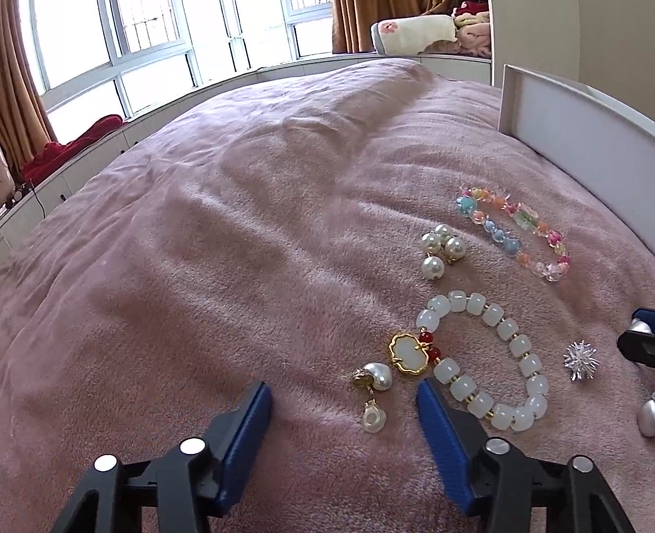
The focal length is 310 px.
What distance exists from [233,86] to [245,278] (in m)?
1.944

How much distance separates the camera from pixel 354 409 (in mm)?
105

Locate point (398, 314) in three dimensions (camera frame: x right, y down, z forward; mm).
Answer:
(32, 21, 138)

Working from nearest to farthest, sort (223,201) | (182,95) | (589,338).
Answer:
(589,338)
(223,201)
(182,95)

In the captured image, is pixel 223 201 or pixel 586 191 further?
pixel 586 191

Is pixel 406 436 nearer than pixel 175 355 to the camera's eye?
Yes

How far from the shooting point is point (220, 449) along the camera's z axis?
70 millimetres

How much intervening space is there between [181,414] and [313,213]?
5.74 inches

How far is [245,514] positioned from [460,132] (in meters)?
0.351

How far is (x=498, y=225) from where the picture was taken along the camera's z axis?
0.176 meters

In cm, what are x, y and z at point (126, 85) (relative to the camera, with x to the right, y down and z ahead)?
(-135.6, -128.1, 151.1)

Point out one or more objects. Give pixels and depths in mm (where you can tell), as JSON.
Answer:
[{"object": "white jade-like bracelet", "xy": [484, 360]}, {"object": "shell pearl earring", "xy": [372, 382], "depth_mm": 111}, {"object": "pink blanket", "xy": [237, 244], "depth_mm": 176}]

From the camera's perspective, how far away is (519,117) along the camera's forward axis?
0.305m

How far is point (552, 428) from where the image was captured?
9.1 centimetres

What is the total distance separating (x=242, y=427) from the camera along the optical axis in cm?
8.0

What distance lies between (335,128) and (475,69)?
4.820 ft

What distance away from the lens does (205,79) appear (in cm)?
211.3

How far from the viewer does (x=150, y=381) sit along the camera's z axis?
115 mm
